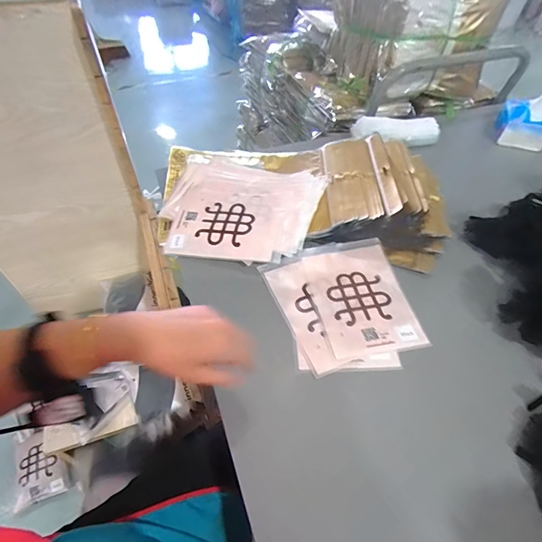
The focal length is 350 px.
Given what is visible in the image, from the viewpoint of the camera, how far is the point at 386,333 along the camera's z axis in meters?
0.539

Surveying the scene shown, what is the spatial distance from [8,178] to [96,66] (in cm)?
23.9

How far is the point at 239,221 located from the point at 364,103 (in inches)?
21.72

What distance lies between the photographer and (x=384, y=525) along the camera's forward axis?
1.435 ft

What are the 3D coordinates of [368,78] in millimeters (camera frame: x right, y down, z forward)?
(254, -502, 907)

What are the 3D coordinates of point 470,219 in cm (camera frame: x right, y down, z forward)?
(38.9, -10.0, 67.9)

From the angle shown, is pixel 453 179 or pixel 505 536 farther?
pixel 453 179

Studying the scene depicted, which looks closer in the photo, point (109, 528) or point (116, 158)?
point (109, 528)

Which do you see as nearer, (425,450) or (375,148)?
(425,450)

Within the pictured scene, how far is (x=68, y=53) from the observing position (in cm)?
52.3

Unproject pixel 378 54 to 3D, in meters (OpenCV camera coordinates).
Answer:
(0.267, -0.538, 0.864)

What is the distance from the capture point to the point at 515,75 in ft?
3.156

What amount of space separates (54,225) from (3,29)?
1.142 ft

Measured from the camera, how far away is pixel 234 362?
380mm

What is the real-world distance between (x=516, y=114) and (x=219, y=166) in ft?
2.448

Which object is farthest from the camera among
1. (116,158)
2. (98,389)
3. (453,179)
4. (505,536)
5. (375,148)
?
(453,179)

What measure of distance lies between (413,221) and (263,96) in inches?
37.08

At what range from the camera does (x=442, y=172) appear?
0.972m

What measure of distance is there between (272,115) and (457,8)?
0.592 metres

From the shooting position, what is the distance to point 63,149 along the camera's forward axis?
0.601 m

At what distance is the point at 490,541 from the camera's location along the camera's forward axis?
385mm

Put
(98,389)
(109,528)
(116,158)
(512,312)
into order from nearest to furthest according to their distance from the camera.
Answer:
(109,528) → (512,312) → (116,158) → (98,389)

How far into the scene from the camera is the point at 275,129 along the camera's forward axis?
1.273 meters
